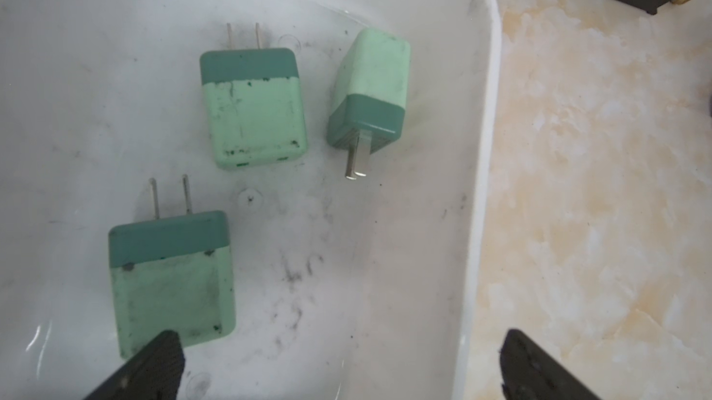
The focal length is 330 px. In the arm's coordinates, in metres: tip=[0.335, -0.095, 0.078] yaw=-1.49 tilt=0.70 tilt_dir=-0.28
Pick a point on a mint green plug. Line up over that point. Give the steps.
Mint green plug: pixel (371, 84)
Spot straight below the gripper: (306, 303)
Offset right in the picture ≈ 0.019 m
Offset up in the picture ≈ 0.089 m
Picture right, in the arm's axes = (cos(yaw), sin(yaw)) = (cos(-1.49), sin(-1.49)) = (0.081, -0.997)
Picture up, in the arm's axes = (-sin(yaw), cos(yaw)) = (0.997, 0.081)
Move = offset right × picture right + offset up × picture up = 0.019 × (0.081, -0.997) + 0.089 × (0.997, 0.081) = (0.090, -0.012) m
Target = tip + move = (0.335, -0.095) + (0.090, -0.012) = (0.425, -0.107) m
Length of the move = √(0.090² + (-0.012)²) = 0.091 m
Lined up before moving (within 0.02 m)? 0.091 ≥ 0.02, so no
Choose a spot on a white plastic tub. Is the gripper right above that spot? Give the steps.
White plastic tub: pixel (57, 108)
Spot straight below the gripper: (306, 303)
Offset right in the picture ≈ -0.097 m
Offset up in the picture ≈ 0.073 m
Picture right, in the arm's axes = (cos(yaw), sin(yaw)) = (cos(-1.49), sin(-1.49)) = (0.081, -0.997)
Picture up, in the arm's axes = (-sin(yaw), cos(yaw)) = (0.997, 0.081)
Move = offset right × picture right + offset up × picture up = -0.097 × (0.081, -0.997) + 0.073 × (0.997, 0.081) = (0.065, 0.103) m
Target = tip + move = (0.335, -0.095) + (0.065, 0.103) = (0.400, 0.008) m
Length of the move = √(0.065² + 0.103²) = 0.122 m
Lined up (within 0.02 m)? 0.122 ≥ 0.02, so no
